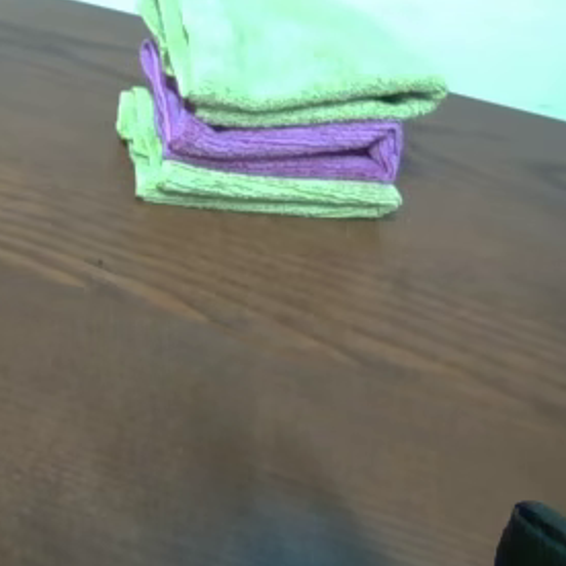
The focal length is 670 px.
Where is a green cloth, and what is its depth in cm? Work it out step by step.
Location: (279, 60)
Edges: (141, 15), (423, 114)
Span in the image = √((423 − 141)² + (114 − 15)²) = 299 px
Physical span ≈ 16.6 cm
Distance from the camera = focal length × physical span ÷ span in the image = 670 × 16.6 ÷ 299 = 37.2 cm
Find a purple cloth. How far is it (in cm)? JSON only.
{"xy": [349, 150], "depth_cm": 38.0}
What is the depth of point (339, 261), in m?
0.38
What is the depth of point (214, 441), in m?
0.28
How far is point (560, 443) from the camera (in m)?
0.30
